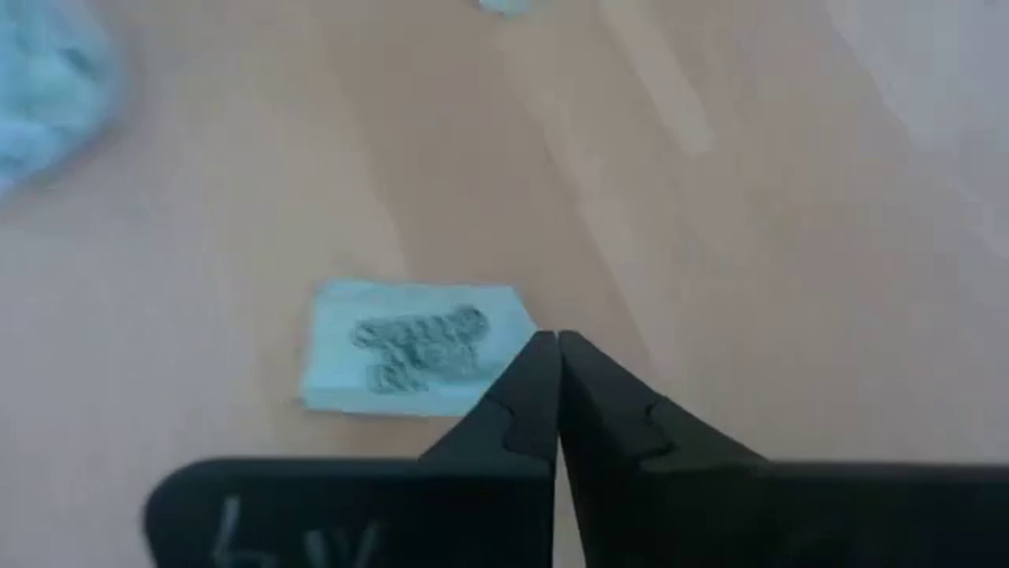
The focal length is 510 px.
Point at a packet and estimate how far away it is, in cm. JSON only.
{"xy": [413, 347], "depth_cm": 12.9}
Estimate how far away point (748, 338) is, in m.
0.130
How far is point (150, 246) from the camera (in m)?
0.142
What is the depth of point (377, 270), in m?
0.138
